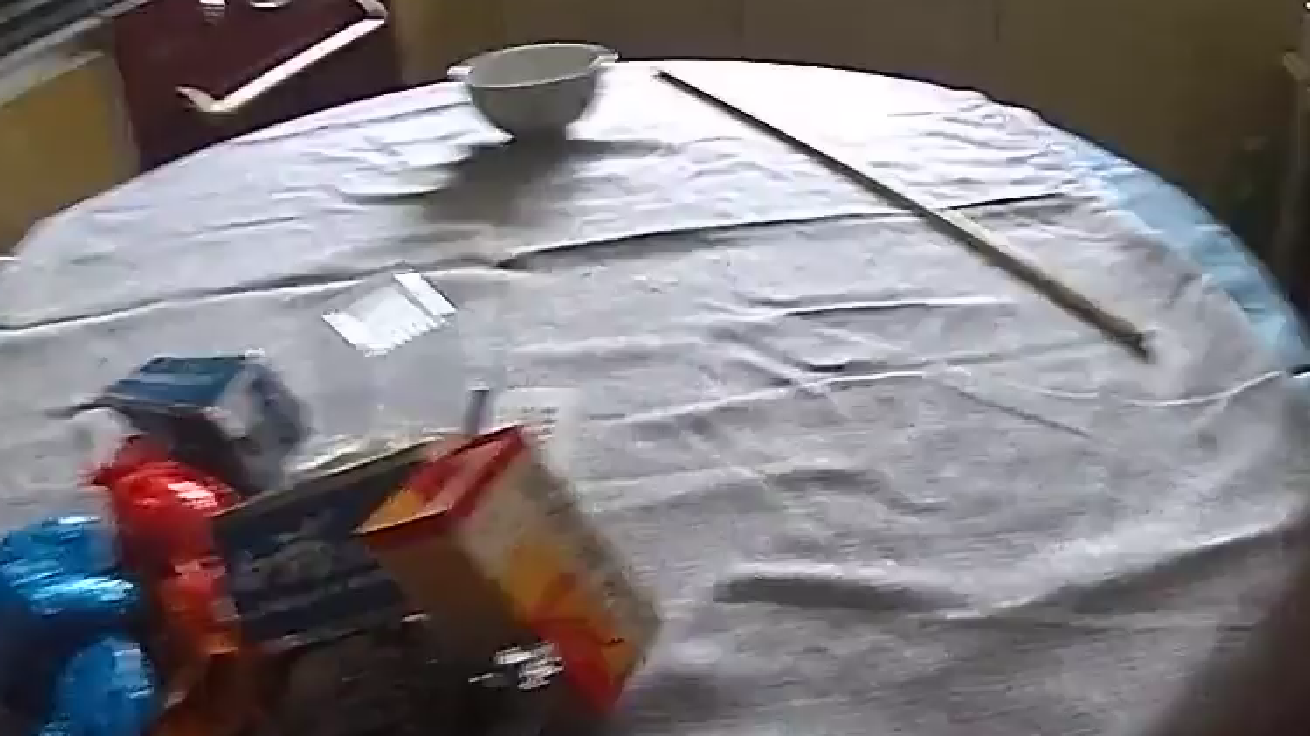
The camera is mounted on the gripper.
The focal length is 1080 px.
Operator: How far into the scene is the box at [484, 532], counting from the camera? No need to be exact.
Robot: 295mm
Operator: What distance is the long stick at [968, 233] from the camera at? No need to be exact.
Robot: 596mm
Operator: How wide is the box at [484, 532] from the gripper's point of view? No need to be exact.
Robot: 55mm
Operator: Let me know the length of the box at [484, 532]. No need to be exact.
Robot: 95mm
